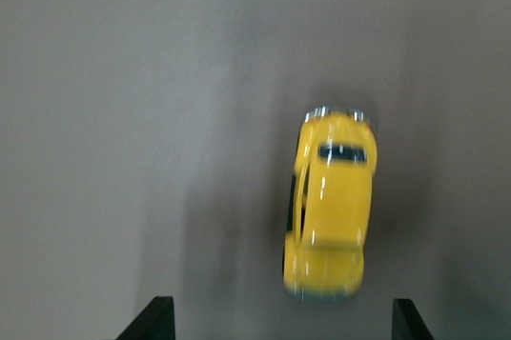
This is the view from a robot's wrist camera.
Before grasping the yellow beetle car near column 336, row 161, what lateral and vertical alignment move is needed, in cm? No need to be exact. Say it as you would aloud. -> right by two centimetres; up by six centimetres
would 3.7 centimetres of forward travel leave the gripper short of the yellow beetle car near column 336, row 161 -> no
